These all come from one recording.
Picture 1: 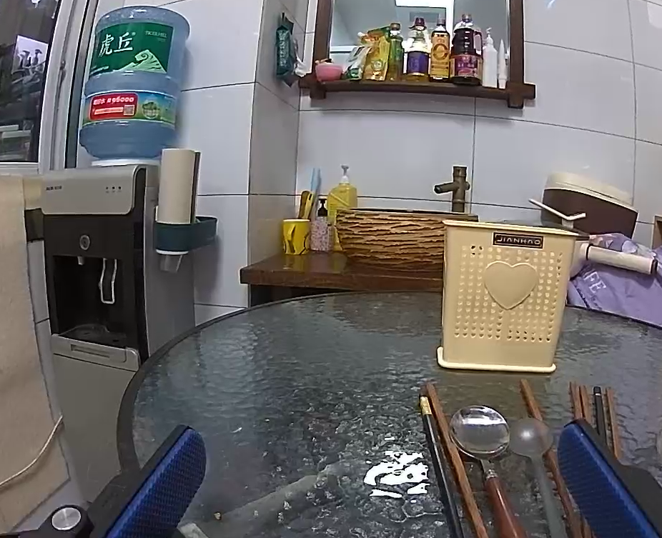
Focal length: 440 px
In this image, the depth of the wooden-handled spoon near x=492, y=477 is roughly 25cm.
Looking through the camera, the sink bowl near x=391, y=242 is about 104cm away.
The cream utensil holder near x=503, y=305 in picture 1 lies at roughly 43cm from the camera.
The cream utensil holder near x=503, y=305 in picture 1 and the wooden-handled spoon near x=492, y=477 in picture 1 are 22cm apart.
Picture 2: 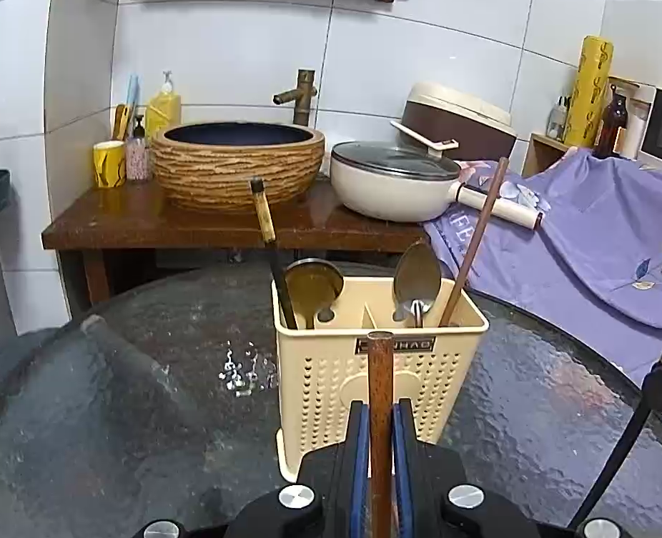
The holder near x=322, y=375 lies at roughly 28cm from the camera.
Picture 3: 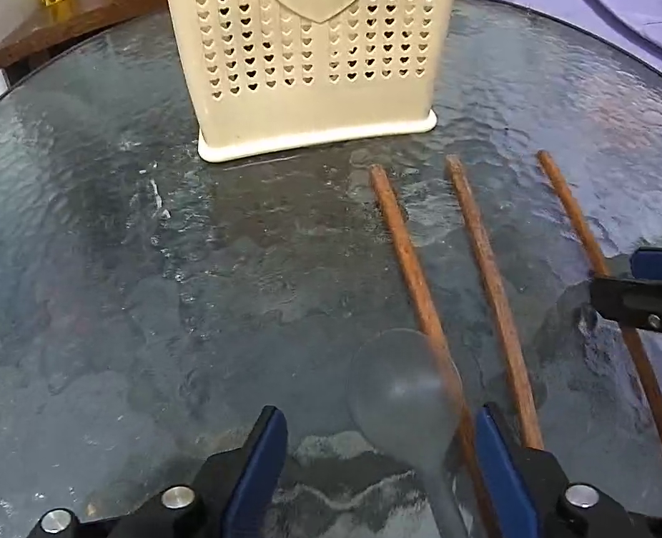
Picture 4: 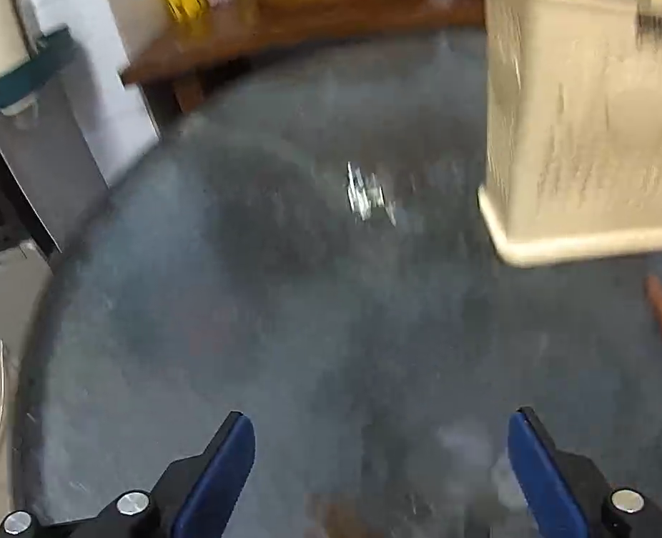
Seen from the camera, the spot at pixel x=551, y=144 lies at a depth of 18cm.
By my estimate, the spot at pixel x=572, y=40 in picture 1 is 123cm from the camera.
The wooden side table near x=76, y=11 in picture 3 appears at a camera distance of 59cm.
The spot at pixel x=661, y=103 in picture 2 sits 84cm from the camera.
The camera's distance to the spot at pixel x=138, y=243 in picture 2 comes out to 79cm.
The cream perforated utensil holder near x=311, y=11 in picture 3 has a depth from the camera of 17cm.
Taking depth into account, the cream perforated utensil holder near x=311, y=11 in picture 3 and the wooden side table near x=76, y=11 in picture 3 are 71cm apart.
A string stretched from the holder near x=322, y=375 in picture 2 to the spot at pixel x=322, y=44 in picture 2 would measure 107cm.
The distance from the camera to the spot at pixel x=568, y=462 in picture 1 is 10cm.
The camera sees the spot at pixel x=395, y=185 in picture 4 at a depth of 30cm.
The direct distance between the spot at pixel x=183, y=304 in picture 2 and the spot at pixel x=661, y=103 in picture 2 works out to 118cm.
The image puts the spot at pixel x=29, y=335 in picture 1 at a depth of 92cm.
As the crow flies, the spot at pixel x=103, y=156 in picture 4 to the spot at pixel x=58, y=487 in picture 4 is 83cm.
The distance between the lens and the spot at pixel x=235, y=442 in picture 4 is 10cm.
